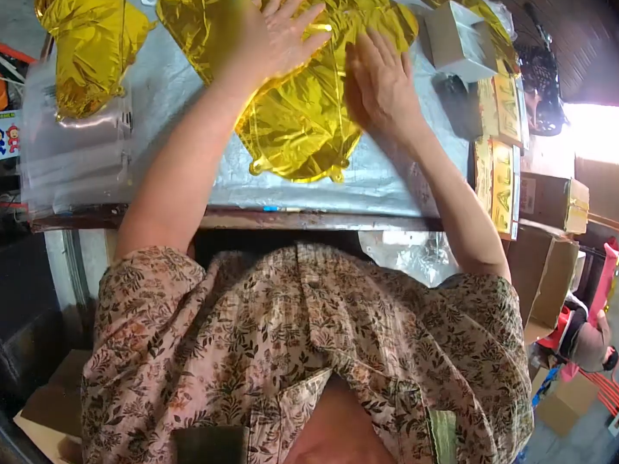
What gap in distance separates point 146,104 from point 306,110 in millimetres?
214

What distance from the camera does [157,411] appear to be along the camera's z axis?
0.13 meters

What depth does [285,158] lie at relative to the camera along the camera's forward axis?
1.090 feet

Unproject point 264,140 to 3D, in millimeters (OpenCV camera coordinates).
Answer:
(-55, -117, 324)

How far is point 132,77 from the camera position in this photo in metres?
0.26

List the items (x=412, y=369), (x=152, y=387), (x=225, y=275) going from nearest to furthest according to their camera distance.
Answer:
(x=152, y=387), (x=412, y=369), (x=225, y=275)

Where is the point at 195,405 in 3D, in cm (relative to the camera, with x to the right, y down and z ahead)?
(-7.6, 12.4, 14.7)

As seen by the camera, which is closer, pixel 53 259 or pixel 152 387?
pixel 152 387

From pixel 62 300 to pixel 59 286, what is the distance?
0.07m

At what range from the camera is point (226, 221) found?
32.1 centimetres

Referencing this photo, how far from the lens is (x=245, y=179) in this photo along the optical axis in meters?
0.33

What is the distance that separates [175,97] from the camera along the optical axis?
283mm

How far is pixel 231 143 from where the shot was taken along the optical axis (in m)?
0.31

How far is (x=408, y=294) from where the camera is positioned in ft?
1.11

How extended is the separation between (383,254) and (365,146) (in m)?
0.82

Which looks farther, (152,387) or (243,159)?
(243,159)

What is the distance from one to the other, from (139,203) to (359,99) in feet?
0.97

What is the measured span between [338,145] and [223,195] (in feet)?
0.55

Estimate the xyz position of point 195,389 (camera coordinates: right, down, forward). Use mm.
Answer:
(-77, 114, 154)

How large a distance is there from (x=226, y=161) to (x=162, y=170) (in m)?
0.10

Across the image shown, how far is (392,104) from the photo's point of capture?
11.19 inches

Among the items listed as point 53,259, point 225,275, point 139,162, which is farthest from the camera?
point 53,259
